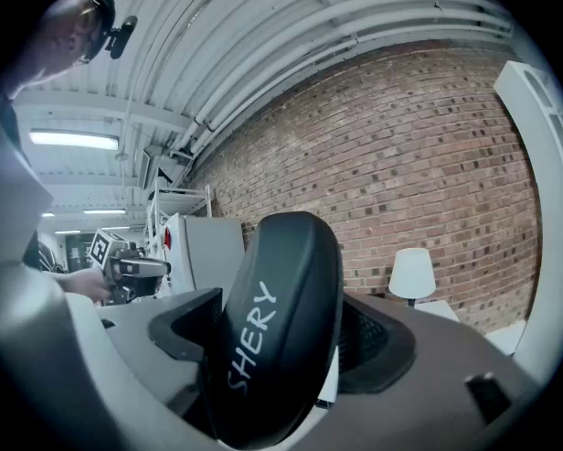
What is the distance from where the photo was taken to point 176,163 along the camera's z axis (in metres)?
1.671

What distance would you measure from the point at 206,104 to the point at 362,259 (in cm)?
178.2

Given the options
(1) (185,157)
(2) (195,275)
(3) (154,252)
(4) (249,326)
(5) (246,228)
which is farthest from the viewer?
(1) (185,157)

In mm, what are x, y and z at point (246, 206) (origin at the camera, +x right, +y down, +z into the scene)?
(-338, -184, 1288)

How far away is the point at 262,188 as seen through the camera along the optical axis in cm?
116.1

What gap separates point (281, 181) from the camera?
3.447 ft

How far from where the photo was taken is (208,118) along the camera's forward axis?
127.8 centimetres

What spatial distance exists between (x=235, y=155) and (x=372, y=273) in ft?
5.343

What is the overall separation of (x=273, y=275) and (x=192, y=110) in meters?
2.129

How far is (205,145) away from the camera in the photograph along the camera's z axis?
145.8 cm

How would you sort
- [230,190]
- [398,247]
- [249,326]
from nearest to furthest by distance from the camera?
1. [249,326]
2. [398,247]
3. [230,190]

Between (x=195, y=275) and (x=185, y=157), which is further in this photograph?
(x=185, y=157)

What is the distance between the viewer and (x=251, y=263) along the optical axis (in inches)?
3.49

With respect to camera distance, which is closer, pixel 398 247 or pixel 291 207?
pixel 398 247

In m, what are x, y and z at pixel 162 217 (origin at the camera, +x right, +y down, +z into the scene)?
(-1.237, -0.081, 1.158)

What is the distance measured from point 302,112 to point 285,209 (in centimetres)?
79.5

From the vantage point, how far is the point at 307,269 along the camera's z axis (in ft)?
0.237

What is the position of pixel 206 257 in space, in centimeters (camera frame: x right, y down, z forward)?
(-54.2, 23.2, 90.5)

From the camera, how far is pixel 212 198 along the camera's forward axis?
65.05 inches

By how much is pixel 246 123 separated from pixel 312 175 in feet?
3.412

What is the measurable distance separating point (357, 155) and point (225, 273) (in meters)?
1.252

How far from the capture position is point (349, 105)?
703 mm

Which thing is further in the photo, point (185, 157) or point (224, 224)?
point (185, 157)
